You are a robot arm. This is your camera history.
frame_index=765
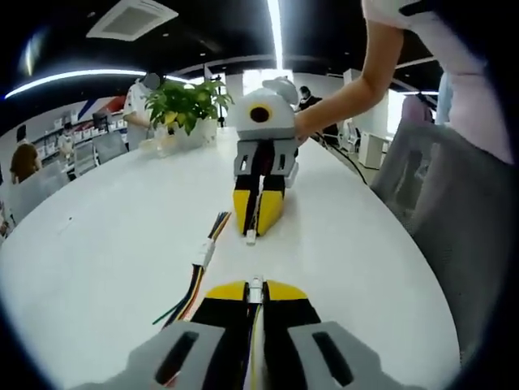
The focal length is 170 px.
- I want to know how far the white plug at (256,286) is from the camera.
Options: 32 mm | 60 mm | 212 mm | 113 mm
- 113 mm
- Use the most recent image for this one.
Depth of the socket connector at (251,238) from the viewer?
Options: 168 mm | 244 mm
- 168 mm
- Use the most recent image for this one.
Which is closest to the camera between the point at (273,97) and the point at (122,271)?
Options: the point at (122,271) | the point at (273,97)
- the point at (122,271)
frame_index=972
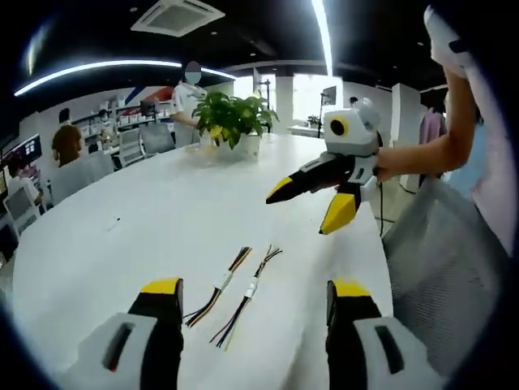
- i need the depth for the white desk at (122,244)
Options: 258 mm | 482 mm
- 258 mm
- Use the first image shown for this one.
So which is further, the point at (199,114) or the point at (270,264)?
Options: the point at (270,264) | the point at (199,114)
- the point at (199,114)
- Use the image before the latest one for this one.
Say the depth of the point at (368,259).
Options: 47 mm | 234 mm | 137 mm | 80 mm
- 137 mm
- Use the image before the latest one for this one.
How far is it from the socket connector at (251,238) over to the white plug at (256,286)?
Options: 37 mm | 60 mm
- 60 mm
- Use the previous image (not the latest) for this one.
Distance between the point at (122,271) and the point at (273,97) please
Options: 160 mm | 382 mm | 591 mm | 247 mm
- 247 mm
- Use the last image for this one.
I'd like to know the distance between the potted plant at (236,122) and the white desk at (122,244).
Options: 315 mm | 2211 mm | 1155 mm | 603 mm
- 603 mm
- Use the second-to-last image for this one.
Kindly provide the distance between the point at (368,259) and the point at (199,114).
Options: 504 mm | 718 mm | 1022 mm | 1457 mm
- 718 mm
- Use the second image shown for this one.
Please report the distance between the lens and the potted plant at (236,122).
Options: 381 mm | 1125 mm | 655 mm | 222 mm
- 655 mm
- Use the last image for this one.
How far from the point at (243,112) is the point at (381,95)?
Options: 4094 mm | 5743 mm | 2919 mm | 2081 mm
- 5743 mm
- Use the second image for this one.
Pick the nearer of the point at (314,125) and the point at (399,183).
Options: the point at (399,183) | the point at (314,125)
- the point at (399,183)
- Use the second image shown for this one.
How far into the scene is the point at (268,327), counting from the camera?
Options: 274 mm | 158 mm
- 158 mm
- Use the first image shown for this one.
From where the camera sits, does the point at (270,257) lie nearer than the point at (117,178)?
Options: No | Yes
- Yes
